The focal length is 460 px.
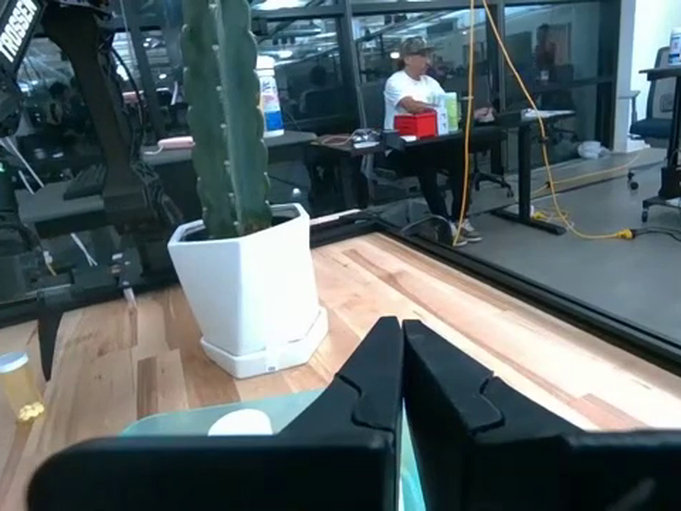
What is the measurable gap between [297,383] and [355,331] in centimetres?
10.2

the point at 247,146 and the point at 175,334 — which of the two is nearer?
the point at 247,146

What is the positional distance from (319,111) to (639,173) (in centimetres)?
291.3

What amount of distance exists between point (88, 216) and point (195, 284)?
790 mm

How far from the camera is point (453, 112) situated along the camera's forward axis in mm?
2631

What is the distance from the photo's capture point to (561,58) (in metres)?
4.096

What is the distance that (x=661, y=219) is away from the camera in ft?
9.981

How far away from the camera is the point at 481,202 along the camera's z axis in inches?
147.71

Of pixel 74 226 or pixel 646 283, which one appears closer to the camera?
pixel 74 226

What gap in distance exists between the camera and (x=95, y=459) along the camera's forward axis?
3.5 centimetres

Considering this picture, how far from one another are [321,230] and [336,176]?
79.17 inches

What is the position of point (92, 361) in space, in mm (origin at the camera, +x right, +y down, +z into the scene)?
(-273, 117, 518)

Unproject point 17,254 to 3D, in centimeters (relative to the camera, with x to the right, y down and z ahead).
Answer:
(-25.2, -0.1, 36.9)

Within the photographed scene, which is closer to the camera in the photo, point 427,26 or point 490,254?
point 490,254

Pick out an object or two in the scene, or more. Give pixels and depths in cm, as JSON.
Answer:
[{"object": "person", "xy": [414, 87], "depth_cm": 256.9}]

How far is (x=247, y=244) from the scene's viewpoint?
1.285 ft

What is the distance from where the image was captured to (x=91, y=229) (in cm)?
108.0

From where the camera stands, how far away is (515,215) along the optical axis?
11.164ft
